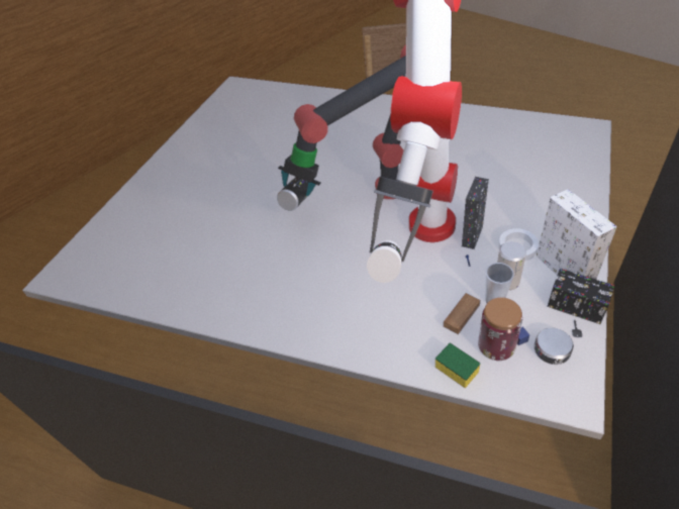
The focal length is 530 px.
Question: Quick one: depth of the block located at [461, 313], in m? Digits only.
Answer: 1.27

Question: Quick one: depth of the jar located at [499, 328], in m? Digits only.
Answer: 1.11

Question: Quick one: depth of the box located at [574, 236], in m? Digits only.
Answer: 1.22

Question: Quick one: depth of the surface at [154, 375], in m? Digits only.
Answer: 2.28

